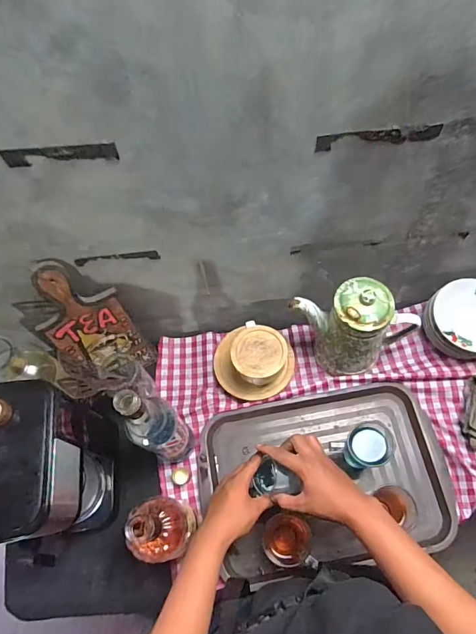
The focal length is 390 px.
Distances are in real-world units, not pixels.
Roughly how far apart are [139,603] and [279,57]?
801 mm

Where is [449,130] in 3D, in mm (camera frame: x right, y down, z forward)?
(249, -212, 470)

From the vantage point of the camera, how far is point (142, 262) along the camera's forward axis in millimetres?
648

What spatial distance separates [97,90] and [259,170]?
0.189 meters

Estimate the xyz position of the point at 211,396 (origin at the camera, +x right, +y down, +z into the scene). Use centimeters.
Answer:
(-4.8, 16.2, 75.9)

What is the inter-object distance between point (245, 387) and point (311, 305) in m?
0.206

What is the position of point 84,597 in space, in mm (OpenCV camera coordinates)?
(-255, 473, 630)

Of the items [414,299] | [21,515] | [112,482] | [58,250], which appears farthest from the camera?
[414,299]

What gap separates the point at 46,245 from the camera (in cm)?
59.4

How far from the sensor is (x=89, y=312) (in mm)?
681

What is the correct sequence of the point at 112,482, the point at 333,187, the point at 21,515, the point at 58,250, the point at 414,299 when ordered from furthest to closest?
the point at 414,299, the point at 112,482, the point at 58,250, the point at 333,187, the point at 21,515

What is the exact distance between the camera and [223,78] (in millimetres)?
405

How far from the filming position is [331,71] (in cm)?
40.6

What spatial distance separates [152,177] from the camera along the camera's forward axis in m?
0.503

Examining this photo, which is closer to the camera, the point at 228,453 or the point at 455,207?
the point at 455,207

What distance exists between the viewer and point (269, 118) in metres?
0.443

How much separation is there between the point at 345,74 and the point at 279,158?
0.362 feet

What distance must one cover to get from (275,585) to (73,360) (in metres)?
0.494

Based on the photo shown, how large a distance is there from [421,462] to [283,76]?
2.081 feet

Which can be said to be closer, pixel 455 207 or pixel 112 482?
pixel 455 207

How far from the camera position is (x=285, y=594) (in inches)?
16.90

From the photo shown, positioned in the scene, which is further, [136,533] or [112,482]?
[112,482]

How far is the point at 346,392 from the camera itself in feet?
2.450
